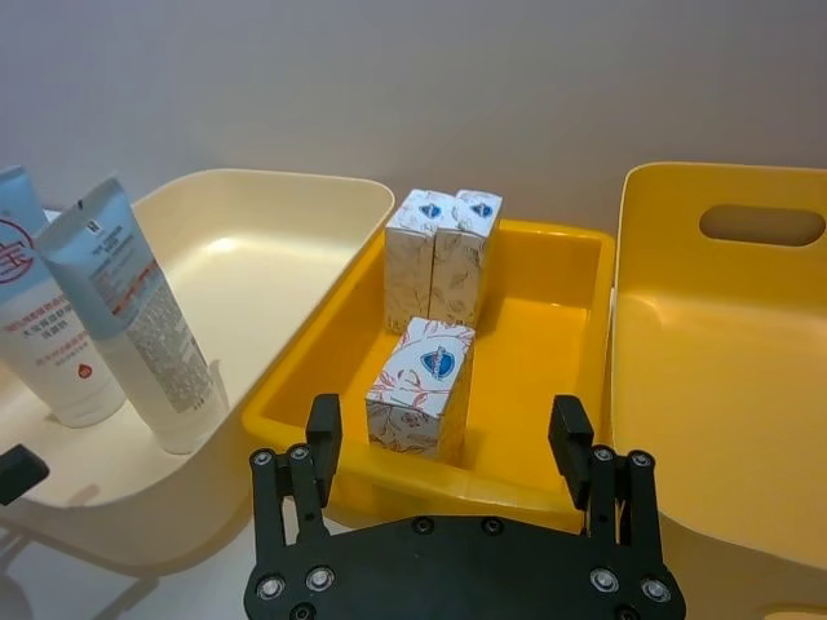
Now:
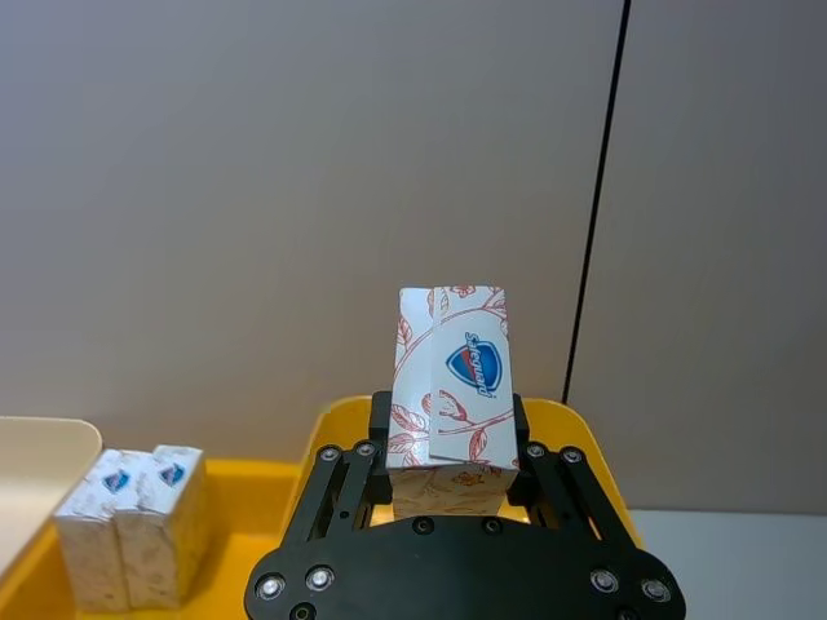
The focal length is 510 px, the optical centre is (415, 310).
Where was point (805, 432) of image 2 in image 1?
out of view
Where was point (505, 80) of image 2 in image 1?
out of view
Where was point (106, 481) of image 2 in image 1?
[422, 209]
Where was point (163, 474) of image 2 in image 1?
[474, 208]
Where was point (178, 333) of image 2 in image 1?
[483, 82]
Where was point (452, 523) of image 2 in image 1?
on the gripper
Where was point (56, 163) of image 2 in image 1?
out of view
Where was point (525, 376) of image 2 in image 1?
out of view
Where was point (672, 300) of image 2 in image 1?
out of view
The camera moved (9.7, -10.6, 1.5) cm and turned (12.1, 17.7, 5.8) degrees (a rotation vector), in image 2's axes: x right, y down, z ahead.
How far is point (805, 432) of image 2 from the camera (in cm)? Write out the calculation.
In image 1: out of view, so can't triangulate
Estimated depth ≈ 40.1 cm
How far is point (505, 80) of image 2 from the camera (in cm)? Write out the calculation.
In image 1: out of view, so can't triangulate
Estimated depth ≈ 29.8 cm
